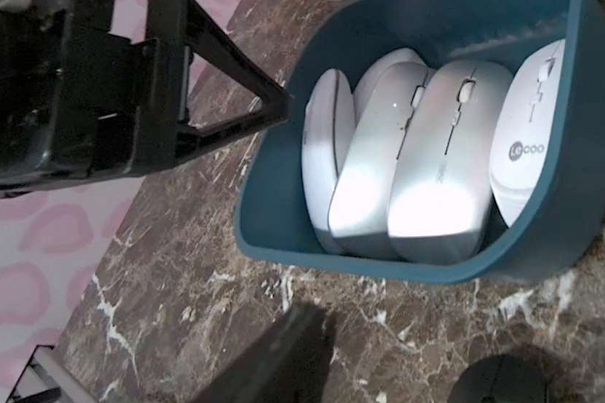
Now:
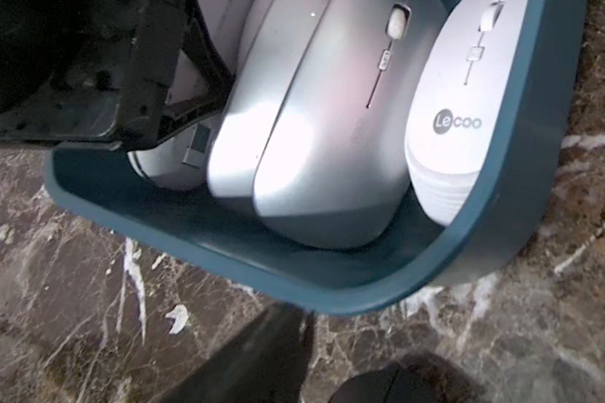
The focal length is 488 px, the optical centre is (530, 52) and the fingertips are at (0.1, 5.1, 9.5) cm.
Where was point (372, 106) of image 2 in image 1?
[451, 152]
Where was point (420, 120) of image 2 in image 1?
[499, 154]
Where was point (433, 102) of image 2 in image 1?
[507, 139]
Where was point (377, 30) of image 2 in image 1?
[451, 99]
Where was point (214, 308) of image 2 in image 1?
[355, 342]
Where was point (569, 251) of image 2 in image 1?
out of view
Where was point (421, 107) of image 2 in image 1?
[499, 145]
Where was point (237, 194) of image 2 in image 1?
[368, 232]
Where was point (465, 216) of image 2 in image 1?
[527, 212]
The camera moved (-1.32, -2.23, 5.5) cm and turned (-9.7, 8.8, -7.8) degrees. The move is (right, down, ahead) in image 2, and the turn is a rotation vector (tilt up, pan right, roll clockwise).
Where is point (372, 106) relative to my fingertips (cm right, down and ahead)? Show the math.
Same point in image 1: (451, 152)
Lens distortion: small, but non-square pixels can throw off triangulation
Depth ≈ 19.4 cm
Right of the camera = (x - centre x) · depth / focal length = (372 - 530) · 19.4 / 488 = -6.3 cm
Down from the camera = (y - centre y) · depth / focal length = (106 - 52) · 19.4 / 488 = 2.1 cm
From the fingertips = (right, down, depth) - fingertips = (-6.3, 2.1, 19.4) - (0.1, 5.1, 9.5) = (-6.4, -3.0, 9.9) cm
Between the fingers? no
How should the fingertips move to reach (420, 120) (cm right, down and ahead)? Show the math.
Same point in image 1: (499, 154)
Lens distortion: small
With the camera's turn undone = (499, 154) rotated by (9.7, -8.8, 7.8) degrees = (416, 61)
Disparity in y = 61 - 120 = -59 px
Pixels from centre = 61 - 52 = 9 px
Depth = (focal length · move down - pixels from centre · move ahead) / disparity = (488 · (-2.23) - 9 · 5.5) / (-59) = (-1088.24 - 49.5) / (-59) = -1137.74 / (-59) = 19.3 cm
Right of the camera ≈ -4.4 cm
Down from the camera ≈ 2.5 cm
From the fingertips = (right, down, depth) - fingertips = (-4.4, 2.5, 19.3) - (0.1, 5.1, 9.5) = (-4.5, -2.6, 9.8) cm
Between the fingers? no
